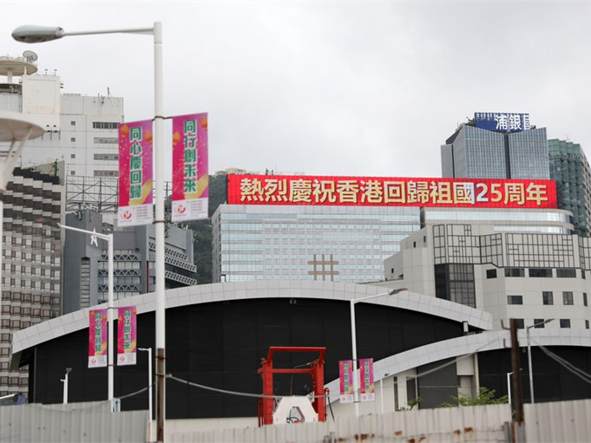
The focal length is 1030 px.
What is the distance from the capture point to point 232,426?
237ft

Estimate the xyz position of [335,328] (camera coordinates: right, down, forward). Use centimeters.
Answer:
(294, 786, 7546)

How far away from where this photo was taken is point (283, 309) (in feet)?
246

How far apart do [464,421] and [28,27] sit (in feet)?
47.7

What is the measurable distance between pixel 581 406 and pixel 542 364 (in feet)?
178

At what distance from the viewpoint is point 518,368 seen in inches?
1033

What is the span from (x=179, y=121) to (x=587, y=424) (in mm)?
12281

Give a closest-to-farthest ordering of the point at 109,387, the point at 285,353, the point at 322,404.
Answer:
the point at 109,387
the point at 322,404
the point at 285,353

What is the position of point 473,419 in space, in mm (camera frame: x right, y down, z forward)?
(4435, 4933, 25508)

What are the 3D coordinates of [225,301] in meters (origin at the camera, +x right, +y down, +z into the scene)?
(-5.08, 5.77, 74.28)

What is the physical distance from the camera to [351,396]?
183 feet

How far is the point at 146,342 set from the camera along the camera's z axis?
73874mm

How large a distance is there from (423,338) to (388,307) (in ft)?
11.6

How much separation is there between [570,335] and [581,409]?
53.1m

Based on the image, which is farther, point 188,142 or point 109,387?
point 109,387

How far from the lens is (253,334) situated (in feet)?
244

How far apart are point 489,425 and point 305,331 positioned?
49537mm

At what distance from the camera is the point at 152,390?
7243 cm

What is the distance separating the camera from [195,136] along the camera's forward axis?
84.4 feet

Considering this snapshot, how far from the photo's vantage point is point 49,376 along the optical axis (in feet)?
241

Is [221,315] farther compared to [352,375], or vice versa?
[221,315]

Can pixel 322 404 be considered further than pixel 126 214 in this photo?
Yes

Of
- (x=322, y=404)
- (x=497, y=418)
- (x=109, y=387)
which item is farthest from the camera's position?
(x=322, y=404)
